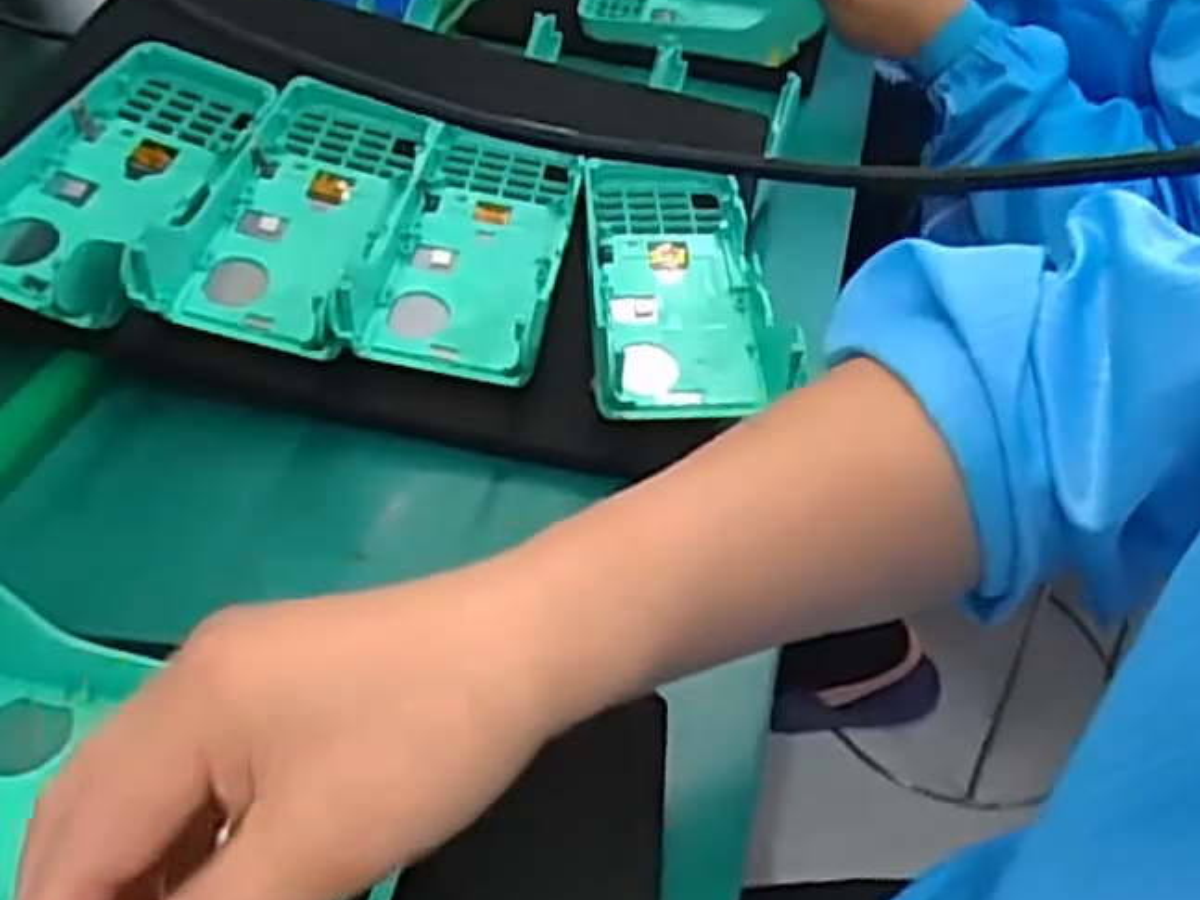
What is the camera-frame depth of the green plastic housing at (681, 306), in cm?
52.5
